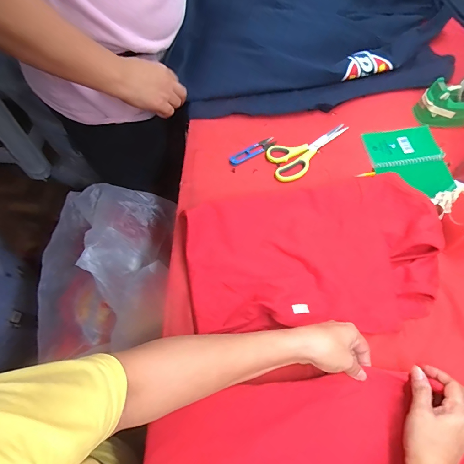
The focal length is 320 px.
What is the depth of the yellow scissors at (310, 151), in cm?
61.4
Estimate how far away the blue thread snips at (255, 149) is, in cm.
61.1
